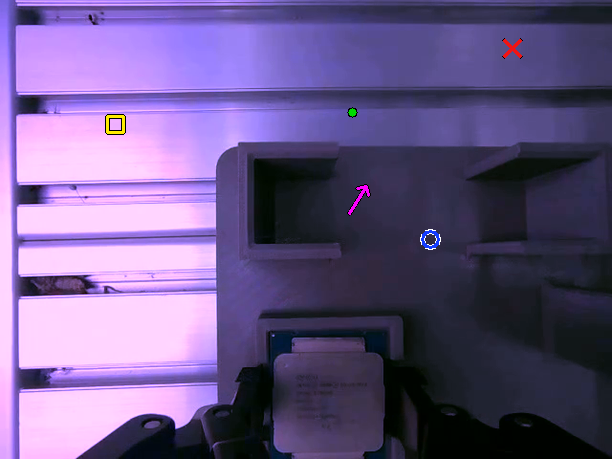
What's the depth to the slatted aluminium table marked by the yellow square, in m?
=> 0.166
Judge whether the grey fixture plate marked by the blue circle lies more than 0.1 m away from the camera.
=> Yep
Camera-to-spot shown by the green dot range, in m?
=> 0.169
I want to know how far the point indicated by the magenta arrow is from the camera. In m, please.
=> 0.163
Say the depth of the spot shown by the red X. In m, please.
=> 0.173
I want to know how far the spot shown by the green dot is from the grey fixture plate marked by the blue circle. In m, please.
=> 0.066
